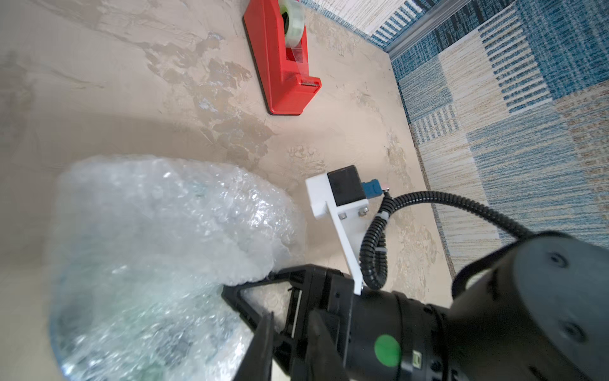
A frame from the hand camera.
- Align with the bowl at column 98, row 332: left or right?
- The bowl at column 98, row 332? left.
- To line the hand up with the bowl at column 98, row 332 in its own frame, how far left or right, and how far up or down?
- Shift 0.118 m to the left and 0.044 m down.
